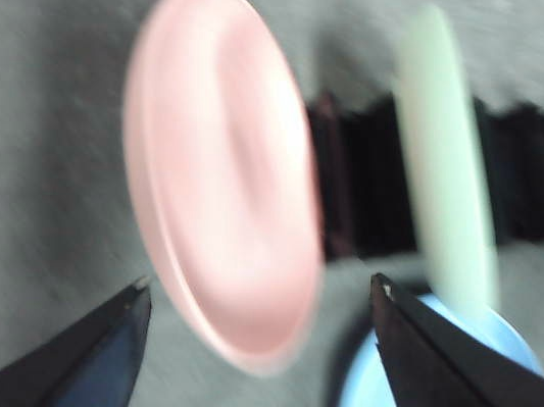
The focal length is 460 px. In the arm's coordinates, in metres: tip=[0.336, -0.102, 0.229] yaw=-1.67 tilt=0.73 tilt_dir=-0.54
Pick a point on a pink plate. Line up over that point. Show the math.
Pink plate: at (218, 152)
Spot straight below the gripper: (204, 298)
Error right in the image ≈ 0.019 m
Error up in the image ≈ 0.082 m
Image right, in the arm's axes = (cos(yaw), sin(yaw)) = (cos(-1.67), sin(-1.67)) = (-0.099, -0.995)
Image up, in the arm's axes = (-sin(yaw), cos(yaw)) = (0.995, -0.099)
Move = error right × image right + error up × image up = 0.019 × (-0.099, -0.995) + 0.082 × (0.995, -0.099) = (0.080, -0.027) m
Target = tip + move = (0.336, -0.102) + (0.080, -0.027) = (0.416, -0.129) m
Distance to move = √(0.080² + (-0.027)²) = 0.084 m
Lined up already (within 0.02 m)? 0.084 ≥ 0.02, so no
